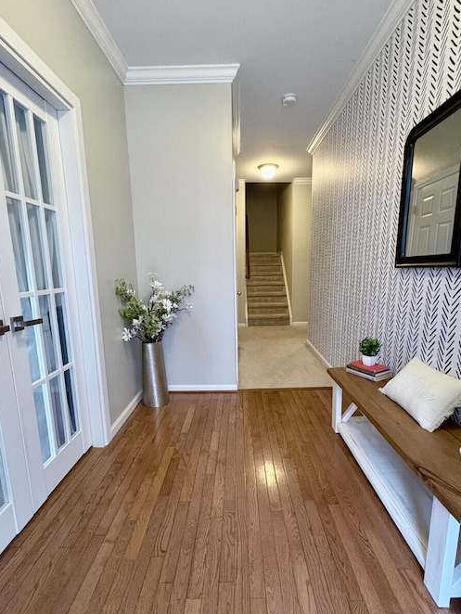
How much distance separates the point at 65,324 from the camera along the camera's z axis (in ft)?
6.11

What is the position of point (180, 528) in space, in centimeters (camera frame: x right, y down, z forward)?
(-23, 103, 137)

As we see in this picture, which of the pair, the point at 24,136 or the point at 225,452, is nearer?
the point at 24,136

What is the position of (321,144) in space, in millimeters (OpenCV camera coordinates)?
(1103, -1939, 3796)

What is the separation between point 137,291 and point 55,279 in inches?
39.9

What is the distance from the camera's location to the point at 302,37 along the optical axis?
86.9 inches

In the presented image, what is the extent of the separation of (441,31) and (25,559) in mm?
3062

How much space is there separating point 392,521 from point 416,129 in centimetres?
205

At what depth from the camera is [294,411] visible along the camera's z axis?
2512 mm

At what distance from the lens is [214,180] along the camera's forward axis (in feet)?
8.73

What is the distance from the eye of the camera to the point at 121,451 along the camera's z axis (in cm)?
201

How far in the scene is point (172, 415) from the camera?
249 cm

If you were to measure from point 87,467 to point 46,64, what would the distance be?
7.19ft

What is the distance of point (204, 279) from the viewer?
2.77m

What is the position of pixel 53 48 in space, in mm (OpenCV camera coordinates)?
(-903, -1312, 1686)

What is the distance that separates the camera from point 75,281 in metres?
1.93

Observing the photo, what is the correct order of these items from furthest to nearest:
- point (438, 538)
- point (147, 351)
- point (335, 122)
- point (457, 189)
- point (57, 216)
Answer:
point (335, 122) > point (147, 351) > point (57, 216) > point (457, 189) > point (438, 538)

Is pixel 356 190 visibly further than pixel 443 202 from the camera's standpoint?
Yes

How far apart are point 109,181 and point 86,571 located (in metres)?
2.27

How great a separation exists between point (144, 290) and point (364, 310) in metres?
1.92

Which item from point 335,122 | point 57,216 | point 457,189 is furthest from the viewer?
point 335,122

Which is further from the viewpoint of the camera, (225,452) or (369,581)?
(225,452)

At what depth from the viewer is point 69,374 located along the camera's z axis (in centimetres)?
188
